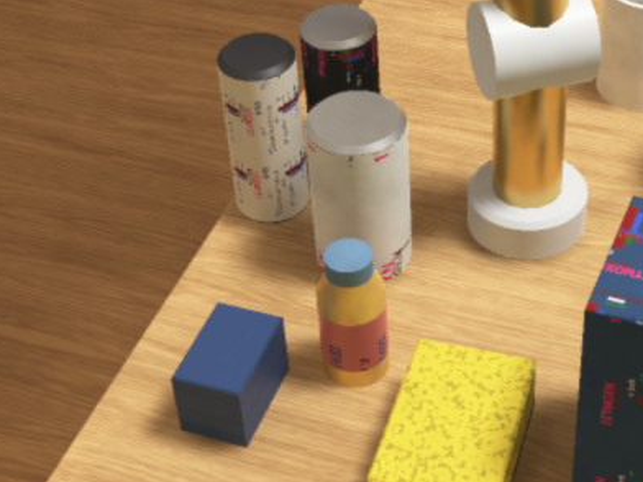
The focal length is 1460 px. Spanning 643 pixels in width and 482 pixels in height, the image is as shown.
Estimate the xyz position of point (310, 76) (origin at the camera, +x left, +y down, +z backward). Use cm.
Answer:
(0.7, -11.4, -100.3)

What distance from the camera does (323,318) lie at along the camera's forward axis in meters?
0.895

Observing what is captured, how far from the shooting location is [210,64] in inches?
110.93

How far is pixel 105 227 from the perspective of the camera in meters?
2.486

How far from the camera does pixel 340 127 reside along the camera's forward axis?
36.47 inches

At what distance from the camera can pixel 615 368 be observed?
75.6cm

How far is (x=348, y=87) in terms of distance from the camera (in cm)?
99.8

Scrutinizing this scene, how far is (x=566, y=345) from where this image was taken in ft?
3.084

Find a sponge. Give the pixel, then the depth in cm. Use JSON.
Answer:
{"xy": [453, 443], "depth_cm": 83.7}

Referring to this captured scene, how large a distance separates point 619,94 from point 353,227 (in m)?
0.281

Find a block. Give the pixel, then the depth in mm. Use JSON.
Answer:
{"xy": [230, 374], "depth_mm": 873}

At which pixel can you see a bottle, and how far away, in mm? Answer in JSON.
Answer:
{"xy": [353, 315], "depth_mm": 882}

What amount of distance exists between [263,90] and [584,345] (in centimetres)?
31.2

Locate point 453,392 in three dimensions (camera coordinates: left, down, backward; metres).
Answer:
(-0.078, 0.090, -0.865)

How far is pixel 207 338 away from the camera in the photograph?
0.897 metres
